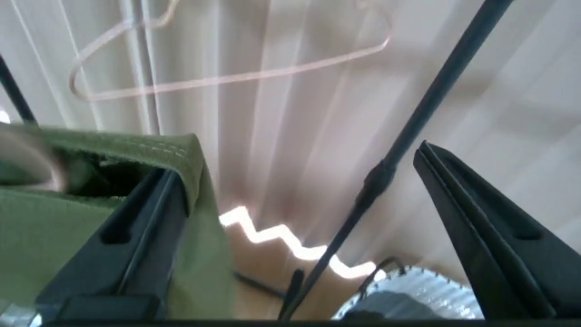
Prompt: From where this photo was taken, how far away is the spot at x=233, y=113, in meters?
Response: roughly 0.764 m

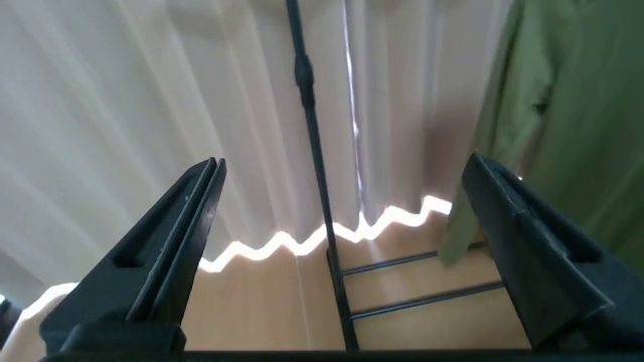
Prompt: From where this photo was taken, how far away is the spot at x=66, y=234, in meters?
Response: roughly 1.094 m

